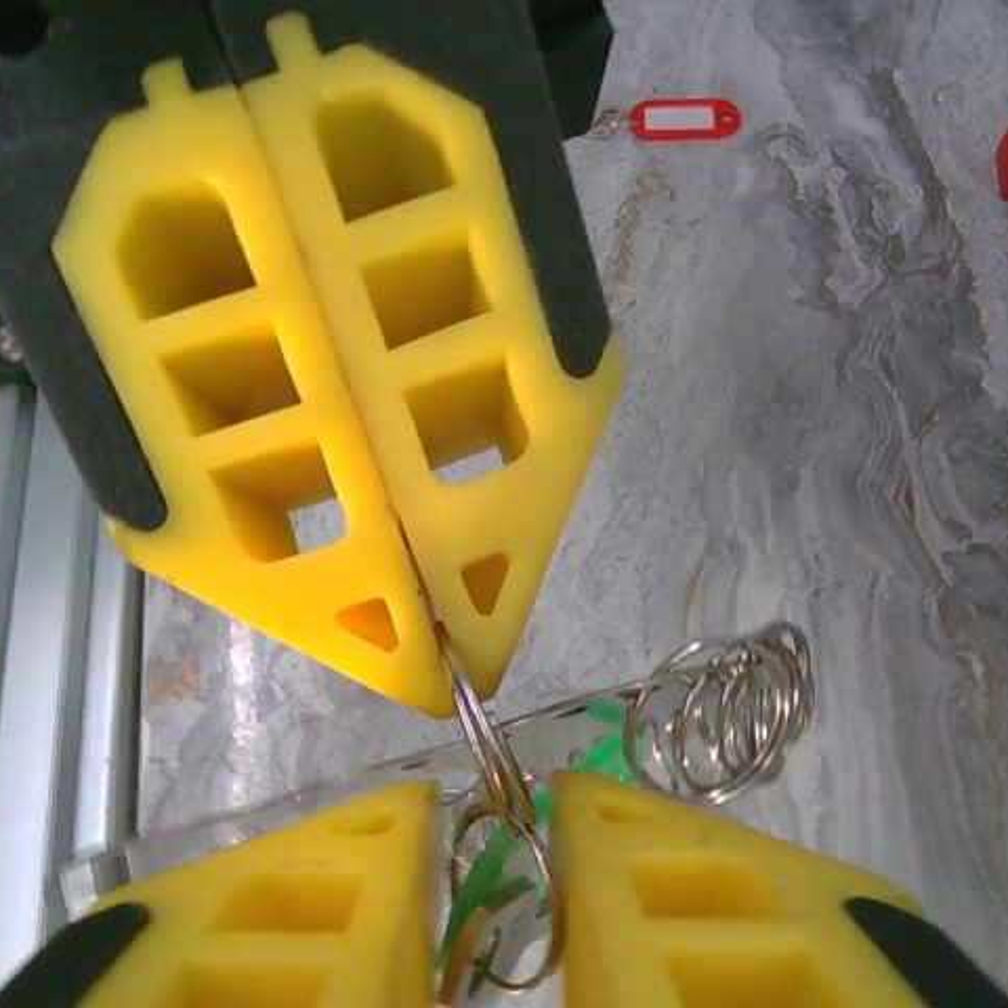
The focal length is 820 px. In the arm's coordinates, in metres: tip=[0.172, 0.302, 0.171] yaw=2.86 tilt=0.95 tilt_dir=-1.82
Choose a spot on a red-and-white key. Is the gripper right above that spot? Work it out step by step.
Red-and-white key: at (675, 120)
Where the gripper would land: (524, 900)
Offset right in the image: about 0.079 m
Offset up in the image: about 0.308 m
Image right, in the arm's axes = (cos(yaw), sin(yaw)) = (cos(2.86), sin(2.86)) = (-0.961, 0.278)
Image up, in the arm's axes = (-sin(yaw), cos(yaw)) = (-0.278, -0.961)
Move = offset right * image right + offset up * image up = 0.079 * (-0.961, 0.278) + 0.308 * (-0.278, -0.961) = (-0.162, -0.274) m
New position = tip + move = (0.172, 0.302) + (-0.162, -0.274) = (0.010, 0.028) m
Distance to move = sqrt((-0.162)^2 + (-0.274)^2) = 0.318 m
Lined up (within 0.02 m)? 0.318 >= 0.02, so no
